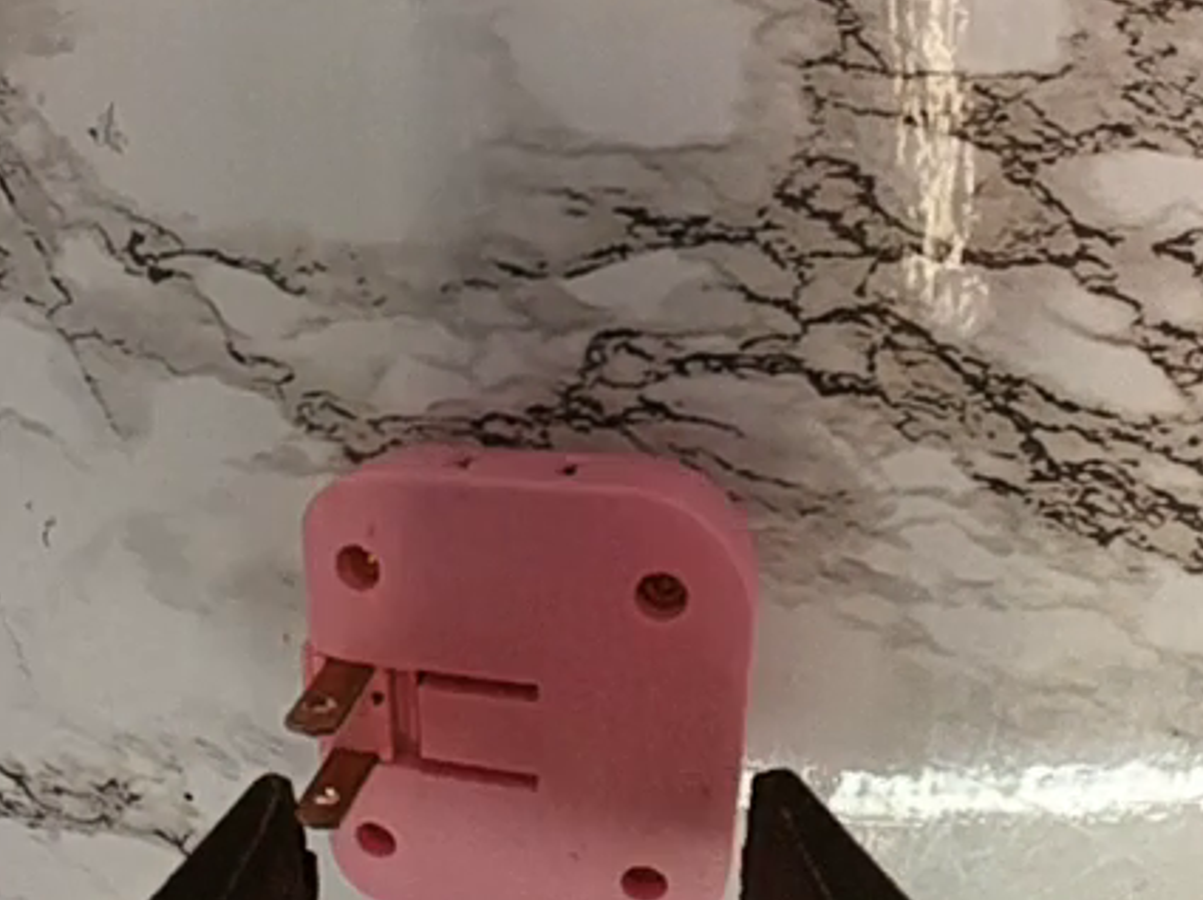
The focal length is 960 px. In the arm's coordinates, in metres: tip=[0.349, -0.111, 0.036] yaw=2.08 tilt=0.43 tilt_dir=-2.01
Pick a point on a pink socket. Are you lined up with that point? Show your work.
Pink socket: pixel (544, 609)
Spot straight below the gripper: (554, 764)
Error right in the picture ≈ 0.000 m
Error up in the picture ≈ 0.020 m
Picture right, in the arm's axes = (cos(yaw), sin(yaw)) = (cos(2.08), sin(2.08)) = (-0.487, 0.873)
Picture up, in the arm's axes = (-sin(yaw), cos(yaw)) = (-0.873, -0.487)
Move = error right × picture right + error up × picture up = 0.000 × (-0.487, 0.873) + 0.020 × (-0.873, -0.487) = (-0.017, -0.010) m
Target = tip + move = (0.349, -0.111) + (-0.017, -0.010) = (0.332, -0.121) m
Length of the move = √((-0.017)² + (-0.010)²) = 0.01972 m
Lined up (within 0.02 m)? 0.01972 < 0.02, so yes
